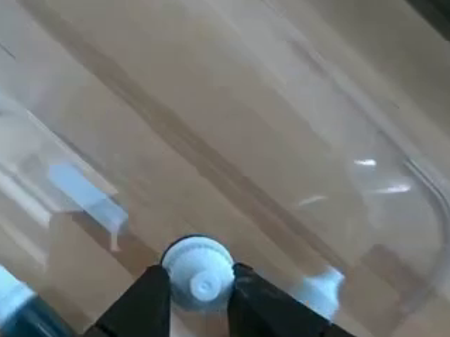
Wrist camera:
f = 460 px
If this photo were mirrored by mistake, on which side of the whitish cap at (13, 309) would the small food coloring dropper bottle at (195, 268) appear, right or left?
Left

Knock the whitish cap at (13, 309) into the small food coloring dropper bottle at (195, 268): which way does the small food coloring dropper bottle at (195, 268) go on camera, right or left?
Right

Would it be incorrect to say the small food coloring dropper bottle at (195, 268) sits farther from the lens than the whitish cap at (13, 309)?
Yes

